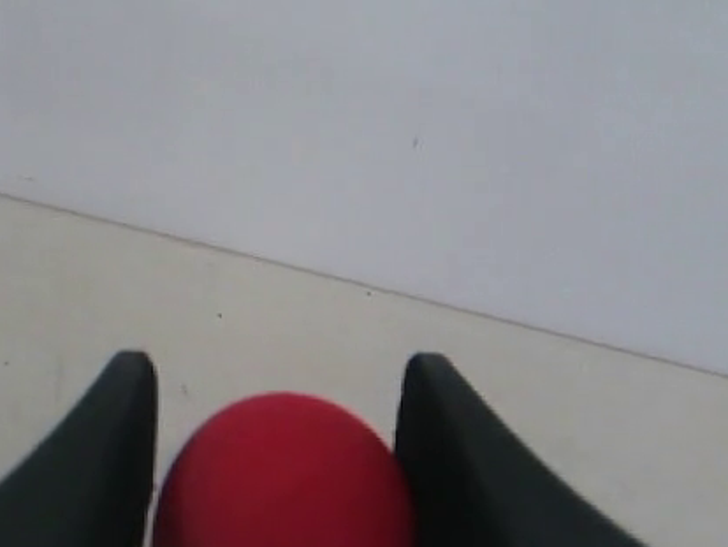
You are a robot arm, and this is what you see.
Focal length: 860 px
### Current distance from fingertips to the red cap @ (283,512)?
23 millimetres away.

